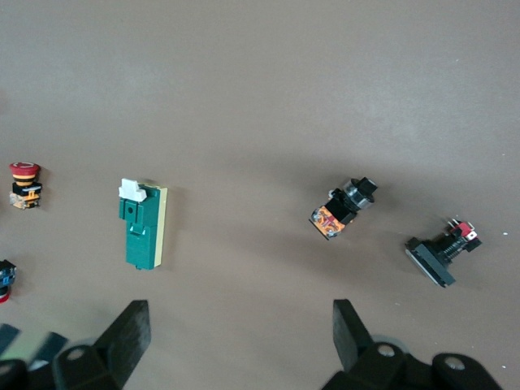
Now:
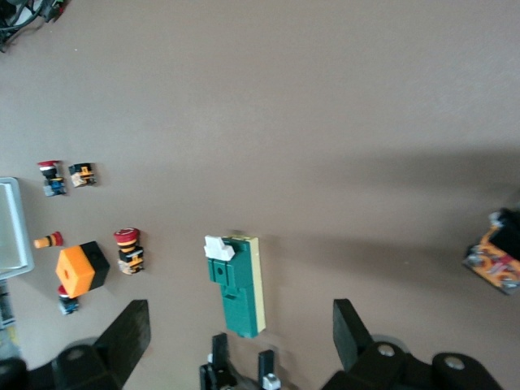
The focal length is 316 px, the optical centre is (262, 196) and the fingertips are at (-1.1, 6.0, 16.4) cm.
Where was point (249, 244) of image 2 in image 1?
[159, 192]
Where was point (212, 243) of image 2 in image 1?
[128, 185]
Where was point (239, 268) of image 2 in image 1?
[148, 210]
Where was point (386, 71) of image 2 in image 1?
[287, 81]
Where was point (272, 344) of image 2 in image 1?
[164, 278]
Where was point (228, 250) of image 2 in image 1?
[142, 193]
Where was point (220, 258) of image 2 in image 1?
[133, 199]
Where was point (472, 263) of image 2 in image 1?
[314, 219]
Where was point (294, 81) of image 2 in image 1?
[220, 68]
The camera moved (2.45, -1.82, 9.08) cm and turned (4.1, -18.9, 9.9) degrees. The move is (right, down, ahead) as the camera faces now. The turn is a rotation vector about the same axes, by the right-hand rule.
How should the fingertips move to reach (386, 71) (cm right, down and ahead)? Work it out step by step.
In image 1: (287, 81)
Lens distortion: small
Without the rotation = (287, 81) rotated by (-4.1, 18.9, -9.9) degrees = (376, 87)
Disparity in y = 87 - 71 = 16 px
Pixels from centre = 87 - 196 = -109 px
Depth = (focal length * move down - pixels from centre * move ahead) / disparity = (316 * (-1.82) - (-109) * 9.08) / 16 = (-575.12 - (-989.72)) / 16 = 414.6 / 16 = 25.9 cm
Right of the camera = (x - centre x) * depth / focal length = (386 - 262) * 25.9 / 316 = 10.2 cm
Down from the camera = (y - centre y) * depth / focal length = (71 - 196) * 25.9 / 316 = -10.2 cm
Offset = (right, down, depth) - fingertips = (10.2, -10.2, 25.9) - (-1.1, 6.0, 16.4) = (11.3, -16.2, 9.5) cm
Is that point where the fingertips would close? no
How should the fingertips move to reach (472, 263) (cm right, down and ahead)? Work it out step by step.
In image 1: (314, 219)
Lens distortion: small
Without the rotation = (314, 219) rotated by (-4.1, 18.9, -9.9) degrees = (438, 226)
Disparity in y = 226 - 263 = -37 px
Pixels from centre = 226 - 196 = 30 px
Depth = (focal length * move down - pixels from centre * move ahead) / disparity = (316 * (-1.82) - 30 * 9.08) / (-37) = (-575.12 - 272.4) / (-37) = -847.52 / (-37) = 22.9 cm
Right of the camera ≈ 15.4 cm
Down from the camera ≈ 5.0 cm
Offset = (right, down, depth) - fingertips = (15.4, 5.0, 22.9) - (-1.1, 6.0, 16.4) = (16.5, -1.0, 6.5) cm
Is that point where the fingertips would close? no
